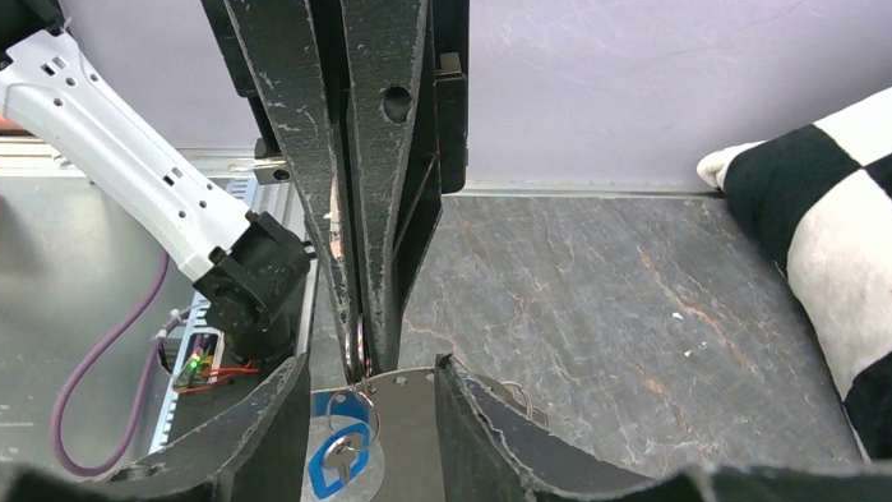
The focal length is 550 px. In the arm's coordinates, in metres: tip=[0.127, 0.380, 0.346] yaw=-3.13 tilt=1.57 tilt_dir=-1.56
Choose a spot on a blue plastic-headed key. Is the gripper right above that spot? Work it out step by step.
Blue plastic-headed key: pixel (340, 459)
Where the gripper would land: (371, 382)
Offset right in the picture ≈ -0.009 m
Offset up in the picture ≈ -0.013 m
Picture right, in the arm's axes = (cos(yaw), sin(yaw)) = (cos(-3.13), sin(-3.13)) = (-1.000, -0.012)
Picture up, in the arm's axes = (-sin(yaw), cos(yaw)) = (0.012, -1.000)
Move = offset right × picture right + offset up × picture up = -0.009 × (-1.000, -0.012) + (-0.013) × (0.012, -1.000) = (0.009, 0.013) m
New position = tip + move = (0.127, 0.380) + (0.009, 0.013) = (0.136, 0.393) m
Length of the move = √(0.009² + 0.013²) = 0.016 m
Lined up (within 0.02 m)? 0.016 < 0.02, so yes
